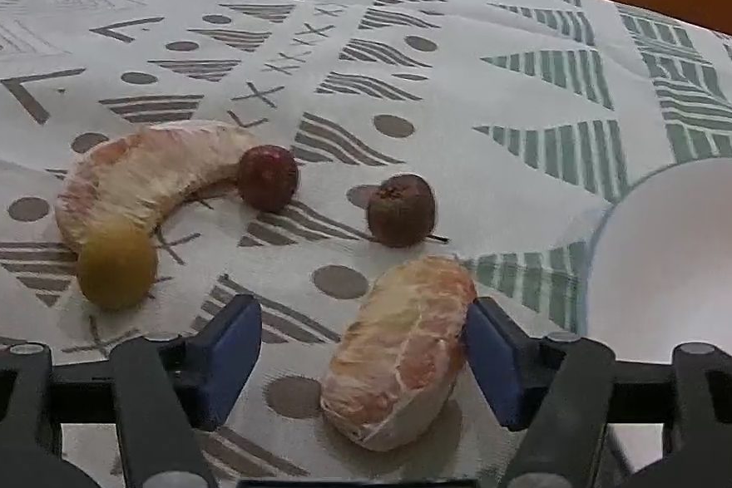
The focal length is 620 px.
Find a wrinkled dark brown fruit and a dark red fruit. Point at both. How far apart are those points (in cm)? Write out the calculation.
Wrinkled dark brown fruit: at (401, 209), depth: about 21.1 cm
Dark red fruit: at (268, 176), depth: about 22.2 cm
Offset across the image: about 4.8 cm
Depth offset = 22.2 - 21.1 = 1.1 cm
Total distance = sqrt(offset across the image^2 + depth offset^2) = sqrt(4.8^2 + 1.1^2) = 4.9 cm
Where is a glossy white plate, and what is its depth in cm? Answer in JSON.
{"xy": [675, 270], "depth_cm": 18.9}
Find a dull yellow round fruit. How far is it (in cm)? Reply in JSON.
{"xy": [118, 263], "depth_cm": 17.8}
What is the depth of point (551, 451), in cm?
6.3
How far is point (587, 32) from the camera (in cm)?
38.7
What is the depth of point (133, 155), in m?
0.224
